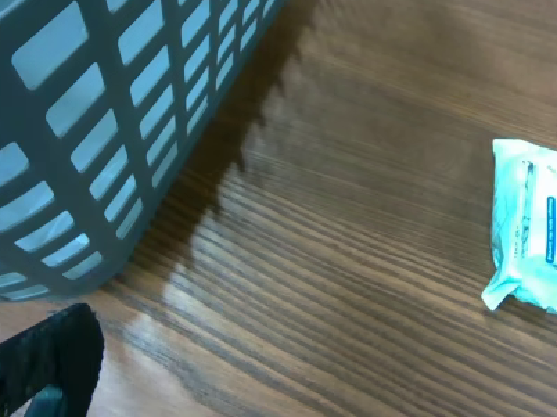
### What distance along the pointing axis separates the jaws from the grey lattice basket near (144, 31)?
~92 mm

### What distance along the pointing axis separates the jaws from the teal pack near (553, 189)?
~174 mm

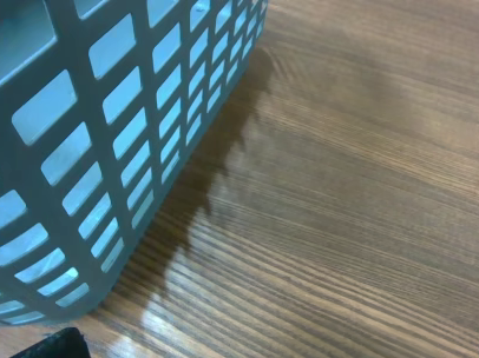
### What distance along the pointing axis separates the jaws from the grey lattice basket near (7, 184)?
~38 mm

